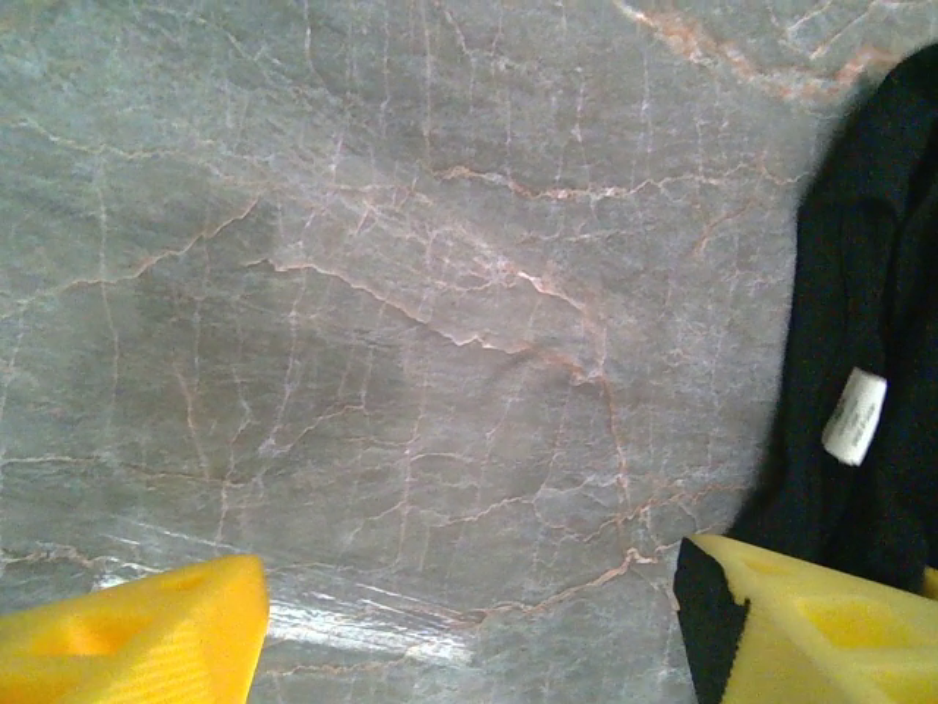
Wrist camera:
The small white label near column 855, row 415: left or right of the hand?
right

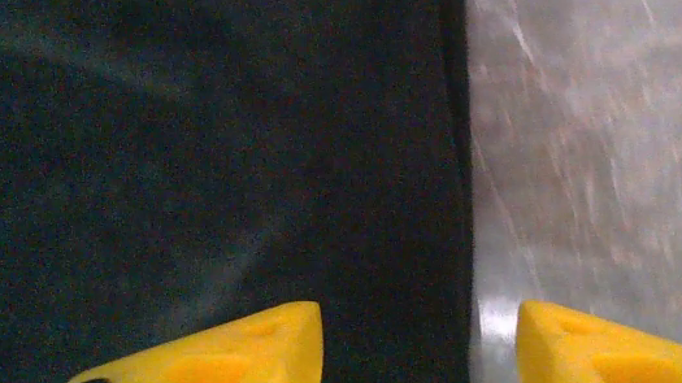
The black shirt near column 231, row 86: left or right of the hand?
left

